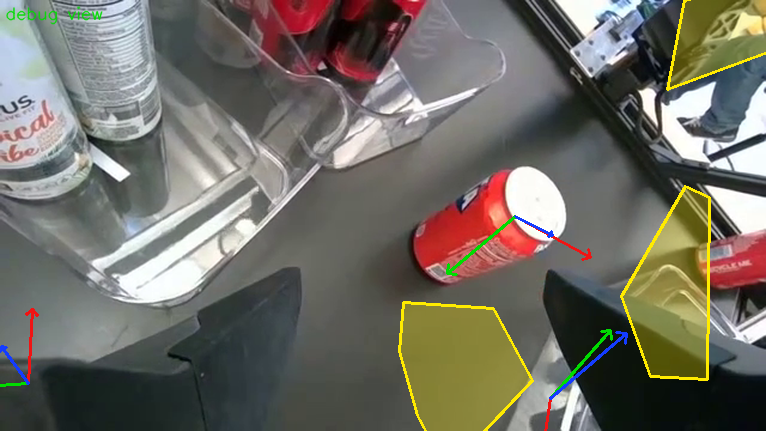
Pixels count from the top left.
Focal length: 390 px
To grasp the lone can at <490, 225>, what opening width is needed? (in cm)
6.0
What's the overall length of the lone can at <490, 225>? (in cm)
13.0
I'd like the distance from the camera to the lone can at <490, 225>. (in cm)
26.3
